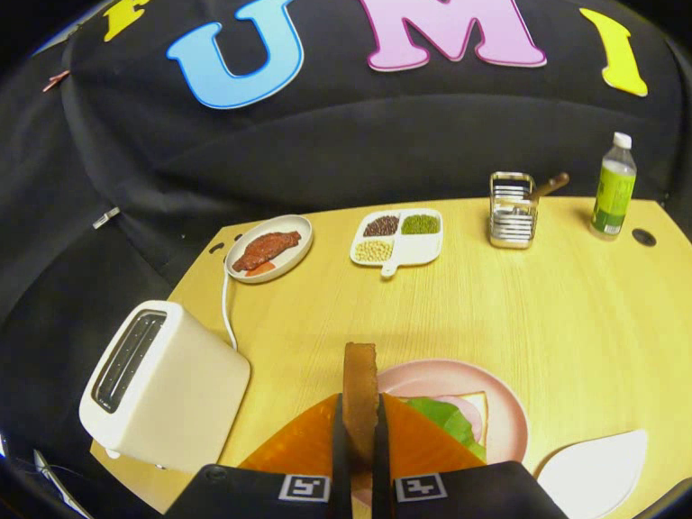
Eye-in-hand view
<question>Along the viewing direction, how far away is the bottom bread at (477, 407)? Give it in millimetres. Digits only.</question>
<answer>230</answer>
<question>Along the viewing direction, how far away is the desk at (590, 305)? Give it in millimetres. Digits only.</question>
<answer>285</answer>
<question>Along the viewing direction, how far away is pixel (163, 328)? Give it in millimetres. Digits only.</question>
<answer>250</answer>
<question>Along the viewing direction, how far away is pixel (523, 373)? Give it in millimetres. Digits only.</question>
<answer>260</answer>
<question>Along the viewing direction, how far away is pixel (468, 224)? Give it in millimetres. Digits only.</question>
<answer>489</answer>
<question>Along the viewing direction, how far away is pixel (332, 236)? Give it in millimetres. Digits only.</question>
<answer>577</answer>
